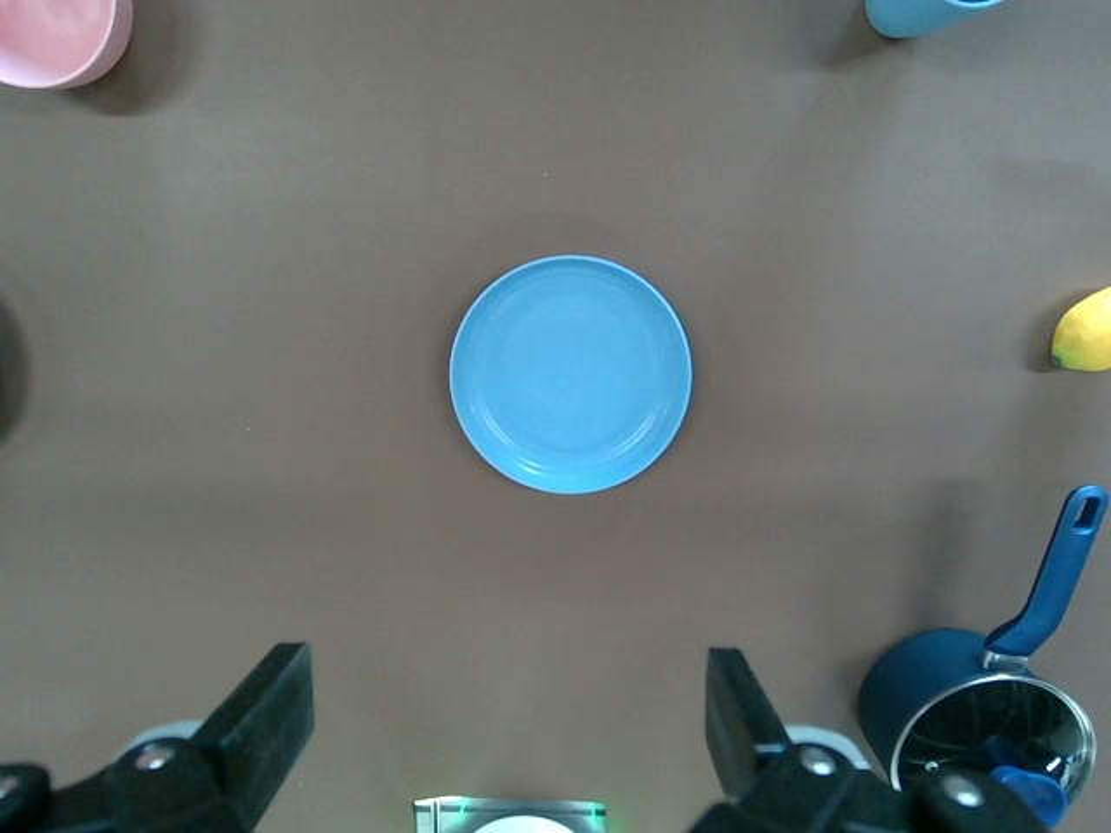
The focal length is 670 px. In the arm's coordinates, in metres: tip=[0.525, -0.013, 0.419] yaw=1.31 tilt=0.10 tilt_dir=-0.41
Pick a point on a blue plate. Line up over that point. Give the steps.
Blue plate: at (568, 354)
Spot straight below the gripper: (549, 383)
Gap right in the picture ≈ 0.016 m
Gap up in the picture ≈ 0.024 m
Picture right, in the arm's axes = (cos(yaw), sin(yaw)) = (cos(1.31), sin(1.31)) = (0.258, 0.966)
Picture up, in the arm's axes = (-sin(yaw), cos(yaw)) = (-0.966, 0.258)
Move = gap right * picture right + gap up * picture up = 0.016 * (0.258, 0.966) + 0.024 * (-0.966, 0.258) = (-0.019, 0.022) m
New position = tip + move = (0.525, -0.013) + (-0.019, 0.022) = (0.506, 0.009) m
Distance to move = sqrt((-0.019)^2 + 0.022^2) = 0.029 m
Already lined up (within 0.02 m)? 0.029 >= 0.02, so no
